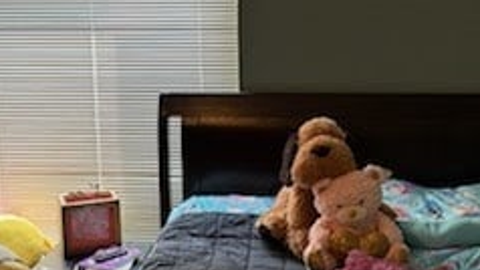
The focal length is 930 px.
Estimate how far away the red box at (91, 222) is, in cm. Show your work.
Edge pixels: (79, 191), (78, 261)
True span ≈ 25.6 cm
Span in pixels = √((79 − 78)² + (261 − 191)²) = 70 px
Distance from the camera = focal length × true span ÷ span in pixels = 930 × 25.6 ÷ 70 = 340.1 cm
